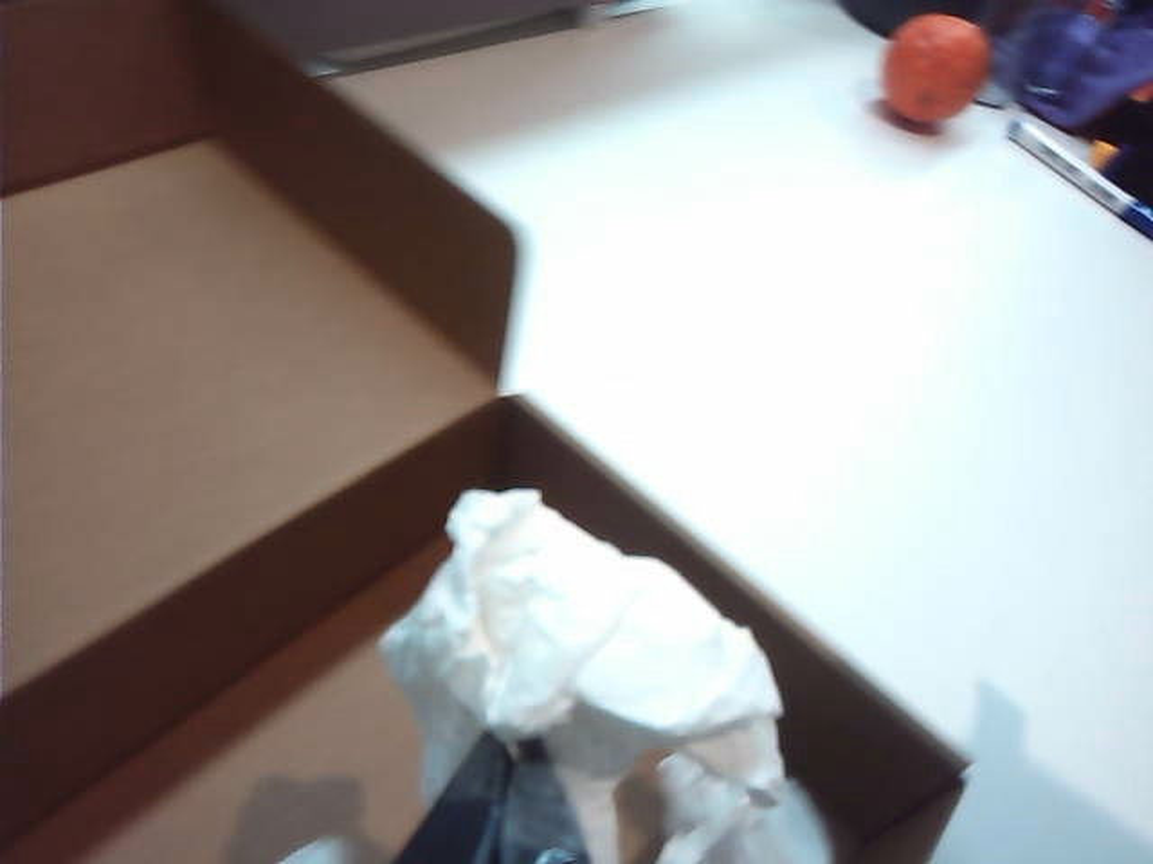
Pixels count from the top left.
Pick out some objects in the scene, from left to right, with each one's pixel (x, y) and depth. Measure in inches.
brown cardboard box: [254, 341], 10.9 in
orange fruit: [935, 65], 23.1 in
purple object: [1071, 67], 26.8 in

